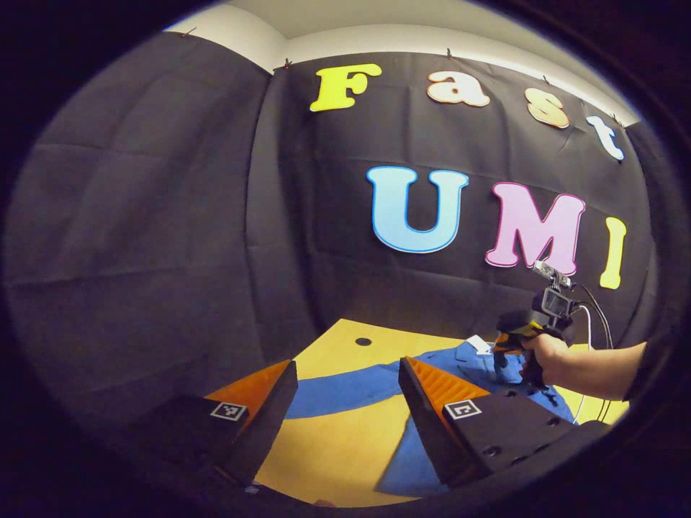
**Next, the distance between the surface at (363,216) and the outstretched sleeve at (346,385). Answer in cm.**
59 cm.

**What is the distance between the surface at (173,218) and the surface at (314,354), measured point to point? Answer in cm.**
60 cm.

**how about the outstretched sleeve at (346,385), is it farther than 20 cm from the camera**
Yes.

**Say whether the surface at (363,216) sits closer to the lens than the surface at (314,354) does.**
No.

**Between the surface at (173,218) and the surface at (231,138), which is at greater depth?**
The surface at (231,138).

